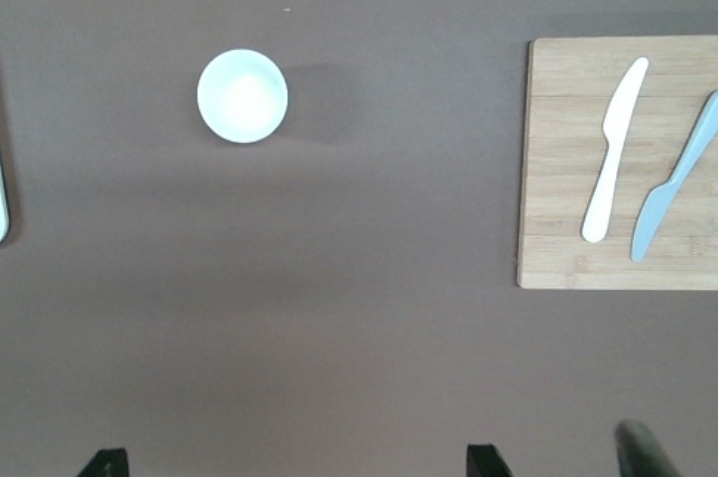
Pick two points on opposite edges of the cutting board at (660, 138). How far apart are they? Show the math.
True span ≈ 23.6 cm
Edge pixels: (660, 37), (660, 287)
Span in pixels = 287 - 37 = 250 px
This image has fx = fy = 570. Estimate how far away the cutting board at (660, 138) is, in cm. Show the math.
Depth = focal length · true span / span in pixels = 570 · 23.6 / 250 = 53.8 cm
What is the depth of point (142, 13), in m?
0.55
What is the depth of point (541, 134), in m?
0.54
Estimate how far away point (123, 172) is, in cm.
57.9
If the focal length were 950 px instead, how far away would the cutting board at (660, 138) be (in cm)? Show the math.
Depth = focal length · true span / span in pixels = 950 · 23.6 / 250 = 89.7 cm
